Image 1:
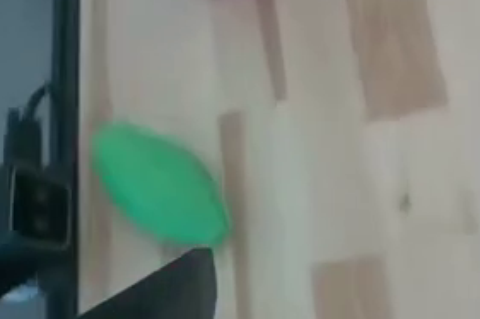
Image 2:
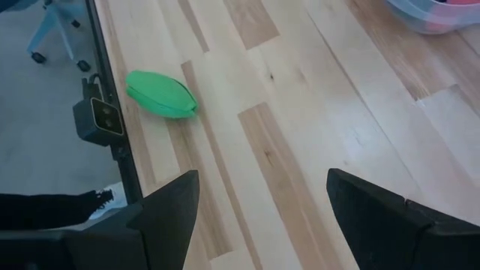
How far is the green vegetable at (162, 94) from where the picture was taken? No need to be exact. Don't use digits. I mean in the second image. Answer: Twenty-eight centimetres
